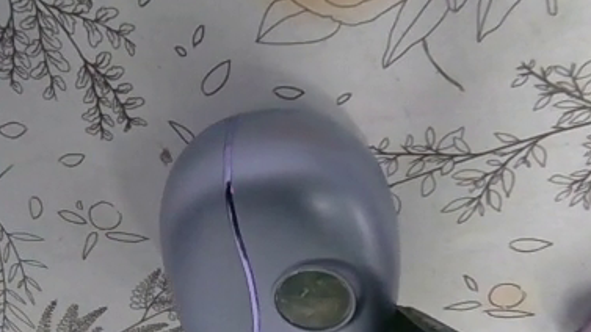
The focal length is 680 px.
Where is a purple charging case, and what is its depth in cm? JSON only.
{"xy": [281, 249], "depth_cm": 12.8}
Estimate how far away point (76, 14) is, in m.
0.138
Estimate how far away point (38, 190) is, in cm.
16.3
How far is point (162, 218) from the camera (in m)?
0.146
